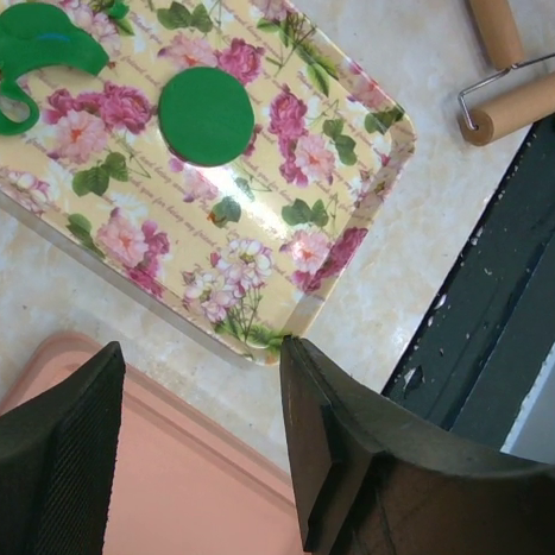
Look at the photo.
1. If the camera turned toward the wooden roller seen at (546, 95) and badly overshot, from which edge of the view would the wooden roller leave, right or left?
left
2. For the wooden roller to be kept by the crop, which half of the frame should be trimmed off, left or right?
left
